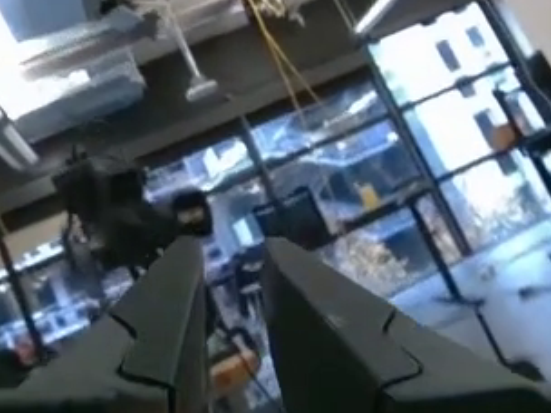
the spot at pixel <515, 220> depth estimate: 5.31 m
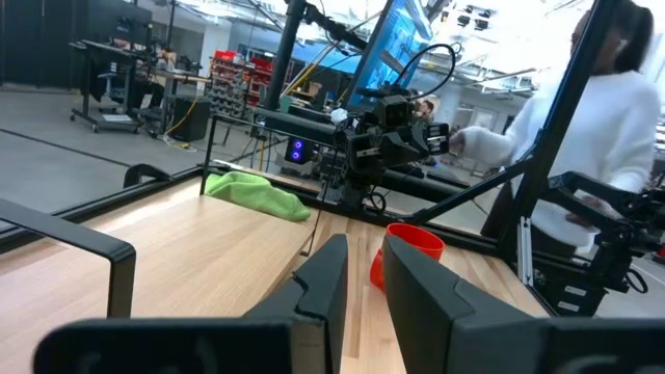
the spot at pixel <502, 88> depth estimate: 4.14 m
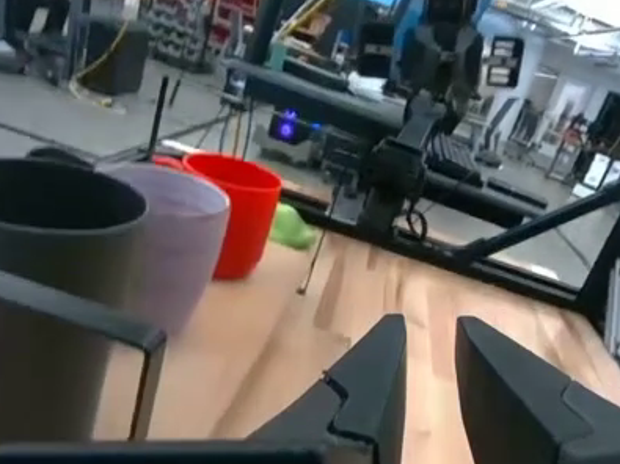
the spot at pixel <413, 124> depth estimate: 0.71 m
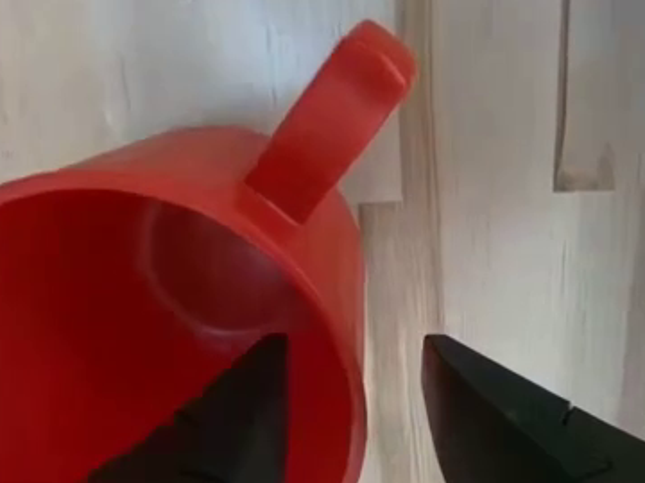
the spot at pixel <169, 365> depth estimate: 0.17 m
